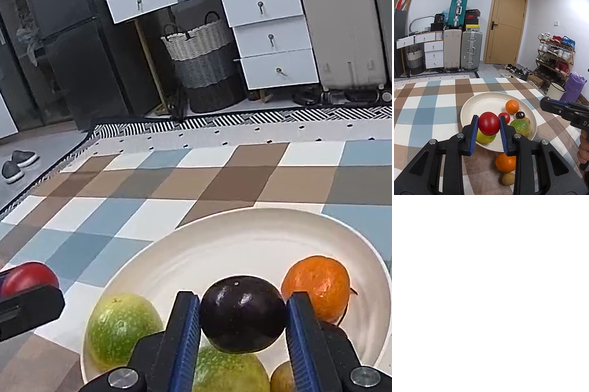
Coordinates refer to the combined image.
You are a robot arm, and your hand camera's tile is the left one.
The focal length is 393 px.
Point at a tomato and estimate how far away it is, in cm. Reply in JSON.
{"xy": [29, 276], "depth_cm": 15.9}
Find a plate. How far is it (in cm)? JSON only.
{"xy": [255, 227], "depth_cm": 39.4}
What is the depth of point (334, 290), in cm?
27.5
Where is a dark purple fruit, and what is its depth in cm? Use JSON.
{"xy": [241, 312], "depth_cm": 12.5}
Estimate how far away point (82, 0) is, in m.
2.255
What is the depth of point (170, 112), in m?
2.599
